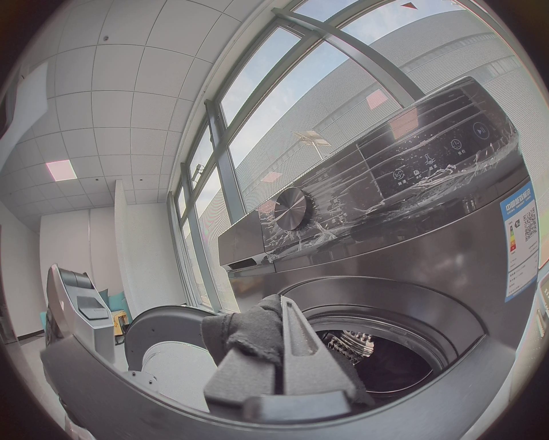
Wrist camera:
Can you tell how far the spot at (239, 102) is from the camera? Don't use digits.
=> Five feet.
which one closer to camera, the spot at (154, 177) or the spot at (207, 246)?
=> The spot at (207, 246).
Give me the depth of the spot at (208, 200). Don't use digits.
=> Seven feet.
Quick check: how far is the spot at (239, 102) from the spot at (400, 173)? Don't use digits.
=> Six feet.
Roughly how far is the spot at (154, 177) from the spot at (207, 246) in the actual scene? Don't use digits.
=> Seven feet.
which is deeper the spot at (400, 173) or the spot at (335, 324)
=> The spot at (335, 324).
